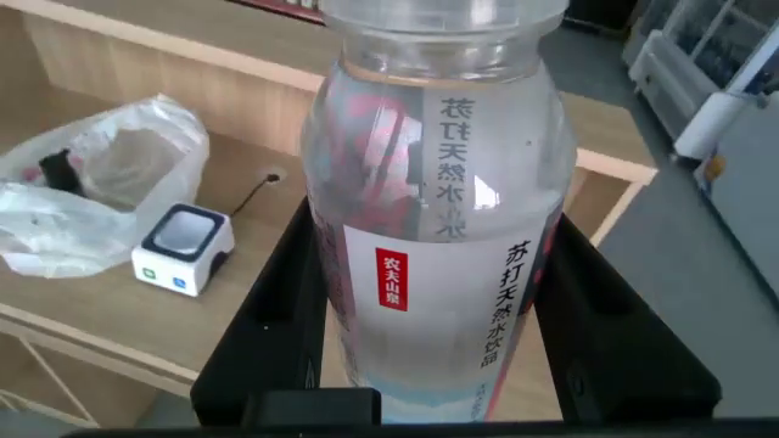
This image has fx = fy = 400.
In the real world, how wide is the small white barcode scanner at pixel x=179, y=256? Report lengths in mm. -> 102 millimeters
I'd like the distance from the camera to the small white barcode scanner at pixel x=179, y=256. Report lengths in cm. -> 53.4 centimeters
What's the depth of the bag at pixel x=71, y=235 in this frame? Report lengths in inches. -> 20.4 inches
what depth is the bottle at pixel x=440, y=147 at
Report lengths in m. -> 0.070 meters
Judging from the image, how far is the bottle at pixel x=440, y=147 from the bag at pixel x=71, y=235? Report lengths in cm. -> 61.4 centimeters
